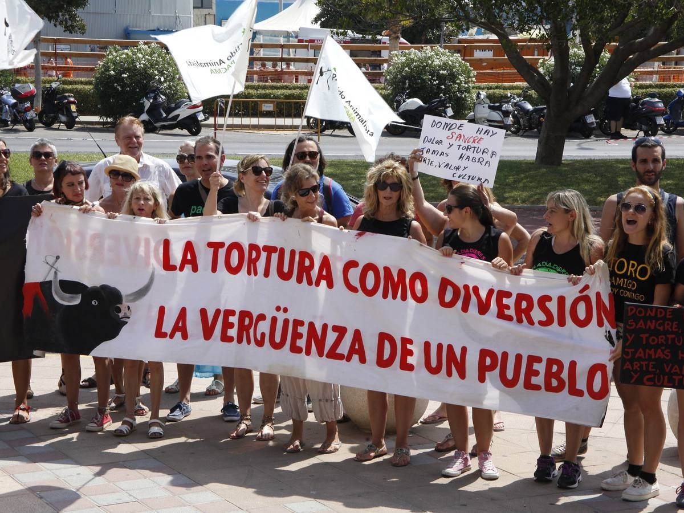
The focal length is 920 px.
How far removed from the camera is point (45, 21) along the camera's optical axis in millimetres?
33853

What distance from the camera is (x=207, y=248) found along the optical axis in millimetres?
5982

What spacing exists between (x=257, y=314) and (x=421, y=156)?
1.70 meters

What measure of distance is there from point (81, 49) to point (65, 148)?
117 ft

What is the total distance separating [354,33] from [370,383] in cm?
1398

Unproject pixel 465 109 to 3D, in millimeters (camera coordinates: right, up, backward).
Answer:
(3756, 4484, -27914)

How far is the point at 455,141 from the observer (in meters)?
6.56

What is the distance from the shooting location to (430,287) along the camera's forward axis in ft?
18.4

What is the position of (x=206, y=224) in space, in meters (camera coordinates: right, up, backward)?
(-0.88, 0.21, -5.99)

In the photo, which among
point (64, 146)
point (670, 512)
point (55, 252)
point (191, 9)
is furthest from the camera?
point (191, 9)

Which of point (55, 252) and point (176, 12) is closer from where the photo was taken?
point (55, 252)

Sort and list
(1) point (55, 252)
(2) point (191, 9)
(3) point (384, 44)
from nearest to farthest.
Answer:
(1) point (55, 252)
(3) point (384, 44)
(2) point (191, 9)

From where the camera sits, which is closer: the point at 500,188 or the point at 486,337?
the point at 486,337

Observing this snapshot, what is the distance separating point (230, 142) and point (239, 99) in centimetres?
712

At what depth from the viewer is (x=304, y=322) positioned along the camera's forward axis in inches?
228

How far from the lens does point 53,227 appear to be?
6.17m

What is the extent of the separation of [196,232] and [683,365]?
3077 mm

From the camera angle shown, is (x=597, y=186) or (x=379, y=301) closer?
(x=379, y=301)

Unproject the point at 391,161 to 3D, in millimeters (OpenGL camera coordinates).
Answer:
(312, 605, -5811)

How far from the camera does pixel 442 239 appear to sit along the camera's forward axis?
18.9 feet

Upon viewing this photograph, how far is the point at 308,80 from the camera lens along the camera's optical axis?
34.0m

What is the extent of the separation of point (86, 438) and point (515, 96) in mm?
25003

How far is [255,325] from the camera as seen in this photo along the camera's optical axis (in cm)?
587
